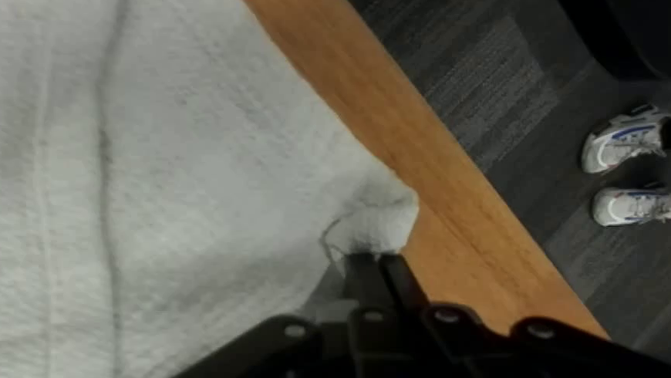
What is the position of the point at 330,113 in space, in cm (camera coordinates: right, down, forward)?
(-0.2, -2.2, 16.9)

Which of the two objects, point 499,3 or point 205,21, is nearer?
point 205,21

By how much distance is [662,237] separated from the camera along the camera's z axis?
1826mm

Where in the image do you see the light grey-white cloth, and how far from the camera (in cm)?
(211, 166), 15.7 cm

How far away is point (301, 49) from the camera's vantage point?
0.167m

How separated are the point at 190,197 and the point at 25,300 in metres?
0.053

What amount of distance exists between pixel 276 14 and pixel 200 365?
10.1cm

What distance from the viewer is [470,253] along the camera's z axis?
20.5 cm

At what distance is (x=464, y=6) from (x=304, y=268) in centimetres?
129.7

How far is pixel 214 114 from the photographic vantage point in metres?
0.156

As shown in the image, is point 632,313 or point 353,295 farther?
point 632,313

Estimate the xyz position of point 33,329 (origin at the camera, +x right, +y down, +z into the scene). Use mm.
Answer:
(-84, 39, 147)

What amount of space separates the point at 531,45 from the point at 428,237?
1384 millimetres

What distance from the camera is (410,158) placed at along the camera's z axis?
0.188 meters

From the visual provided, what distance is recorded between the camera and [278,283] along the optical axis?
169 millimetres

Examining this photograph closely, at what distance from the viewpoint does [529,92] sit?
1.481 metres

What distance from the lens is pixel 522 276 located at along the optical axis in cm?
21.6

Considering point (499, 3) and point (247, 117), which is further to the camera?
point (499, 3)
